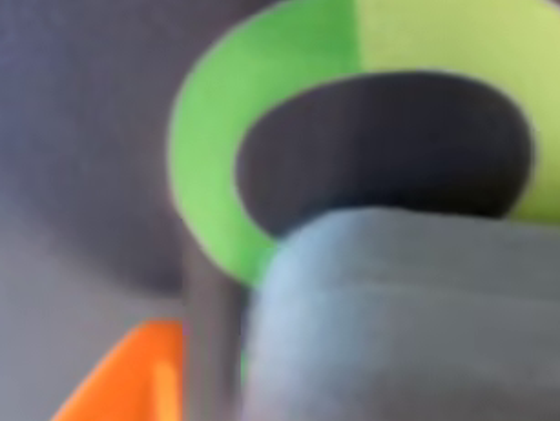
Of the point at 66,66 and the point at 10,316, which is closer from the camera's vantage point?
the point at 66,66

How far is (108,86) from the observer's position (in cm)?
9.6

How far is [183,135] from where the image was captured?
104mm

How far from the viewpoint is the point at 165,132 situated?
4.07 inches

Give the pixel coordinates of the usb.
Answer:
(491, 416)

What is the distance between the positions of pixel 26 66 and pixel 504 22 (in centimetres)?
10.2

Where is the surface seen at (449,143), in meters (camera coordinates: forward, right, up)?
(0.110, 0.036, 0.015)

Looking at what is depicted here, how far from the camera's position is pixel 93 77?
9.5 centimetres

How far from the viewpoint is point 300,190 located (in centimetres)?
11.4

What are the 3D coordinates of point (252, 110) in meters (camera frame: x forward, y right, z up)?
(0.102, -0.006, 0.023)

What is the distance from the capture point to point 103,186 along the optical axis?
4.32 inches

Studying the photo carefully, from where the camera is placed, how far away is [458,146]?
0.363 ft

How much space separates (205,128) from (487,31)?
60 mm

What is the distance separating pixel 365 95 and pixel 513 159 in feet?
0.117

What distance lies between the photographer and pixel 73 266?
0.122m

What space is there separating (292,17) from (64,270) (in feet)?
0.301
